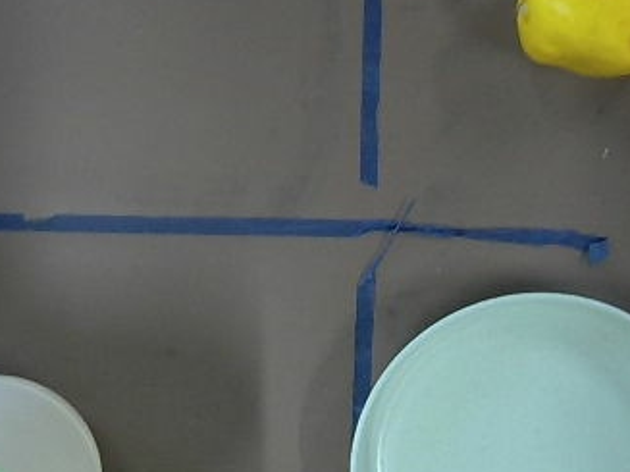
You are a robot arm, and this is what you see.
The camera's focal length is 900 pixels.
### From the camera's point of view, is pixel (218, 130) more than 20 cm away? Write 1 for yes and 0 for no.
1

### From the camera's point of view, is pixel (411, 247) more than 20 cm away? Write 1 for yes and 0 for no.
1

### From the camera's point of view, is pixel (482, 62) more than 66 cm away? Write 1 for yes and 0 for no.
0

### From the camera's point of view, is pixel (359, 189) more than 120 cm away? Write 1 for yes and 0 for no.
0

